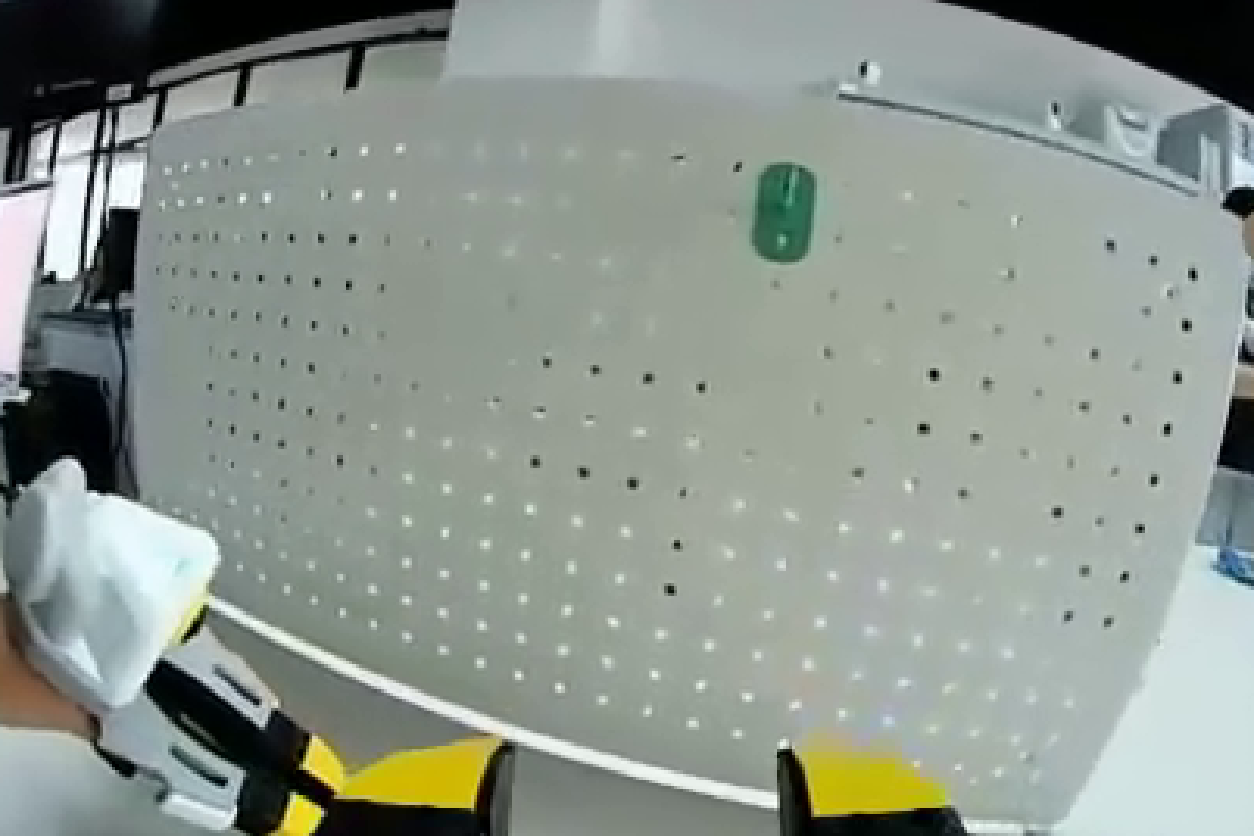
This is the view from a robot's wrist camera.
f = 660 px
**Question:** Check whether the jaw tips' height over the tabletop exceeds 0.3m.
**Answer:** No.

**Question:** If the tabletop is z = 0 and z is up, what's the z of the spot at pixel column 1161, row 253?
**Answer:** Around 0.335m.

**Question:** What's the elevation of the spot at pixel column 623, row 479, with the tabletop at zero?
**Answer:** Around 0.179m.

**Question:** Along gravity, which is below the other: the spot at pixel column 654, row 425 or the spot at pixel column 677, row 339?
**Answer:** The spot at pixel column 654, row 425.

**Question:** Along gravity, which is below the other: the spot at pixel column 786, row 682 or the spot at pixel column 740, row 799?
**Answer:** The spot at pixel column 740, row 799.

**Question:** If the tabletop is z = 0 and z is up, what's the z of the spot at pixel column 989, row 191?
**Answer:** Around 0.341m.

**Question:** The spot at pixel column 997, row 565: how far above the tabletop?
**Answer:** Around 0.172m.

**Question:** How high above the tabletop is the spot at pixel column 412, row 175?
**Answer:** Around 0.318m.

